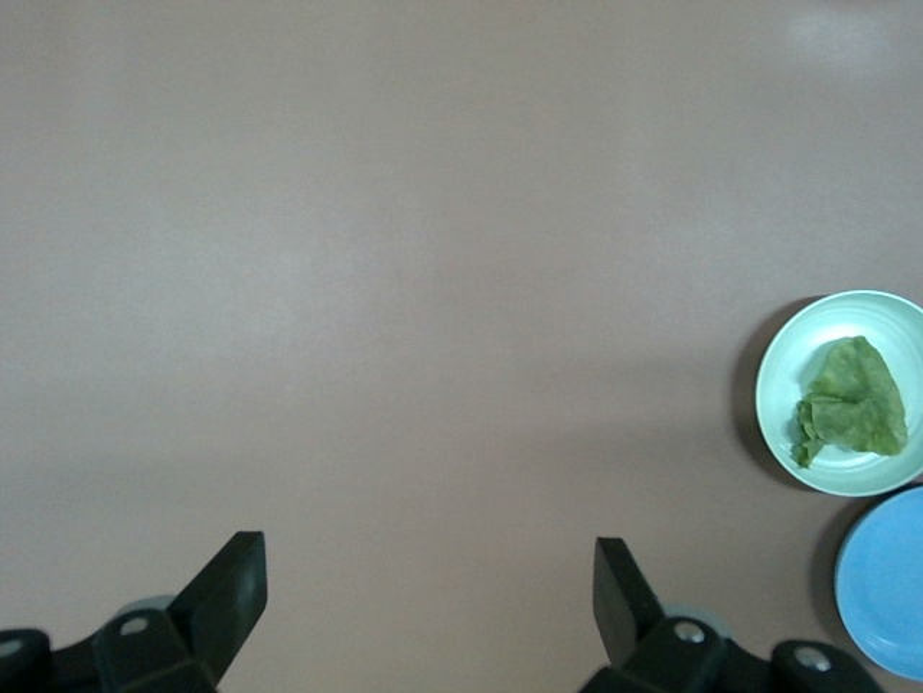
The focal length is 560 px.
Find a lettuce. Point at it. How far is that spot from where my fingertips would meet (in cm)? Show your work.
Where the fingertips would meet: at (430, 564), depth ≈ 16.4 cm
Lettuce: at (854, 406), depth ≈ 52.8 cm
Ahead = object depth - fingertip depth = 52.8 - 16.4 = 36.4 cm
Right of the fingertips ≈ 38.0 cm
Down from the fingertips ≈ -1.1 cm
Total distance = sqrt(ahead^2 + right^2 + down^2) = sqrt(36.4^2 + 38.0^2 + (-1.1)^2) = 52.6 cm
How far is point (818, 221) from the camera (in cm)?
53.5
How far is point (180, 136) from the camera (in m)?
0.522
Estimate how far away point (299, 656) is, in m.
0.561
